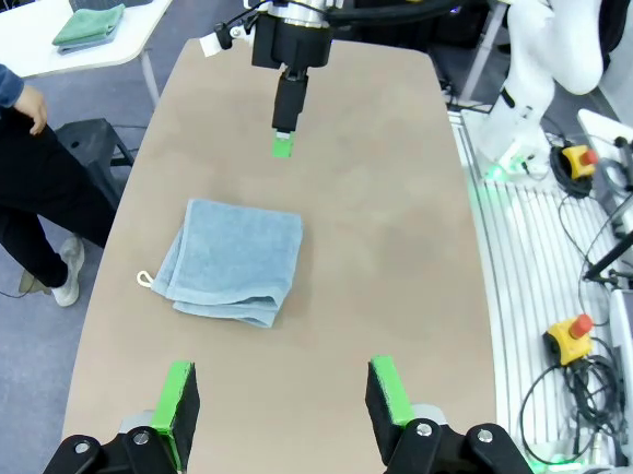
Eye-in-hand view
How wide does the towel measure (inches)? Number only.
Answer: 7.7
